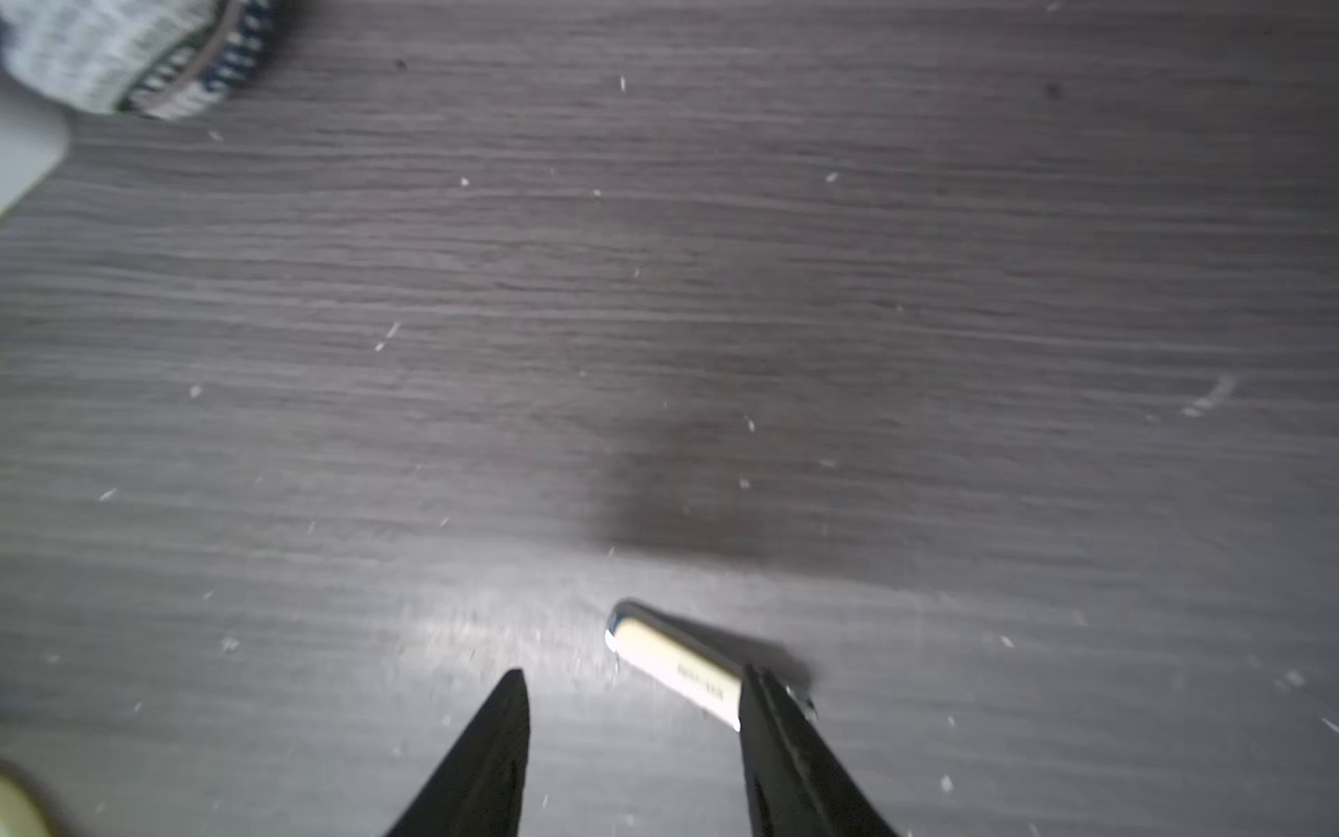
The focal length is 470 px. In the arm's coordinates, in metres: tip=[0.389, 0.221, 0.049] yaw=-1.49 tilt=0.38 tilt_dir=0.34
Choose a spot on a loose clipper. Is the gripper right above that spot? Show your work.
Loose clipper: at (673, 670)
Going straight down, the gripper lands at: (669, 606)
Error right in the image ~ 0.002 m
Error up in the image ~ -0.014 m
Image right, in the arm's axes = (cos(yaw), sin(yaw)) = (cos(-1.49), sin(-1.49)) = (0.081, -0.997)
Image up, in the arm's axes = (-sin(yaw), cos(yaw)) = (0.997, 0.081)
Move = error right * image right + error up * image up = 0.002 * (0.081, -0.997) + (-0.014) * (0.997, 0.081) = (-0.014, -0.003) m
Target = tip + move = (0.389, 0.221) + (-0.014, -0.003) = (0.375, 0.218) m
Length of the move = sqrt((-0.014)**2 + (-0.003)**2) = 0.014 m
Lined up (within 0.02 m)? 0.014 < 0.02, so yes
